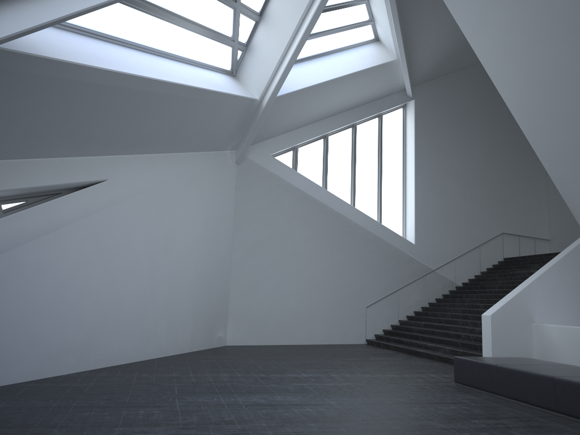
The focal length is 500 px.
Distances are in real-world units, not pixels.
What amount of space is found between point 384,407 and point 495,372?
1945mm

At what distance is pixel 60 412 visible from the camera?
6003 mm

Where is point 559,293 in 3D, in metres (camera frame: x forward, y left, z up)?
(13.34, -7.15, -2.02)

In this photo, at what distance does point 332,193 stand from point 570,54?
29.3ft

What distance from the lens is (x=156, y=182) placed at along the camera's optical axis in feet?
37.8

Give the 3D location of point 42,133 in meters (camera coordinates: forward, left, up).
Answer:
(8.17, 4.03, 1.36)

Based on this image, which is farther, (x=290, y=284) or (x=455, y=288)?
(x=455, y=288)

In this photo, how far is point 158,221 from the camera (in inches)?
454

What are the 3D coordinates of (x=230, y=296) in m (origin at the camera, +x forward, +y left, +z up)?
(15.21, 1.81, -2.39)

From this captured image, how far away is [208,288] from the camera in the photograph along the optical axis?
45.6 ft

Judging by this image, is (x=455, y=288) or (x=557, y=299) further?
(x=455, y=288)

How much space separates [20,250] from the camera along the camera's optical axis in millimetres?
7822

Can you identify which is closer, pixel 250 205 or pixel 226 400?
pixel 226 400

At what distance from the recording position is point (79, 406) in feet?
20.8

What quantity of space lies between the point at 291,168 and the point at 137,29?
793 centimetres

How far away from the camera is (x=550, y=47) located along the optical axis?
10.3 metres

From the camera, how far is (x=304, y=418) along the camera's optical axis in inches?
242

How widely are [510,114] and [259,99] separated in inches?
567

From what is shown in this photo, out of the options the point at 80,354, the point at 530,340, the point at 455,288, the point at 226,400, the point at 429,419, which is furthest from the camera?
the point at 455,288

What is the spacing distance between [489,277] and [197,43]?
1443 cm

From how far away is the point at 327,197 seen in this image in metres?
17.5

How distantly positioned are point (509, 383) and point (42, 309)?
24.2 feet

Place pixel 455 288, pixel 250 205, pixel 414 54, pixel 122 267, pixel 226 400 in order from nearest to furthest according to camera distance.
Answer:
1. pixel 226 400
2. pixel 122 267
3. pixel 250 205
4. pixel 414 54
5. pixel 455 288
